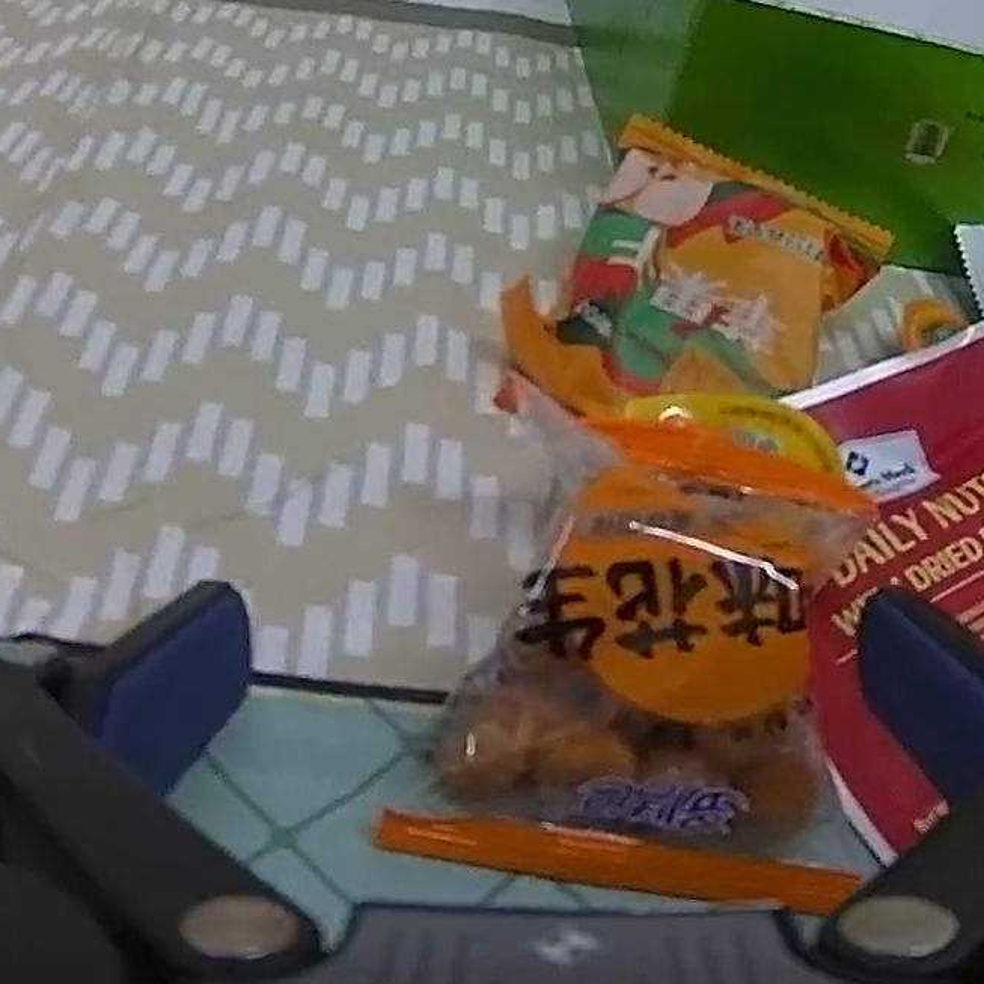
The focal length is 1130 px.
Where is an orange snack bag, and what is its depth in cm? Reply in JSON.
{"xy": [702, 281], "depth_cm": 25.2}
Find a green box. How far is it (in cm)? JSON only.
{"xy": [928, 62], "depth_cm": 27.5}
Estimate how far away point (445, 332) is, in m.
0.248
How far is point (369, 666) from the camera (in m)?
0.174
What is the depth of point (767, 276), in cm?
25.1
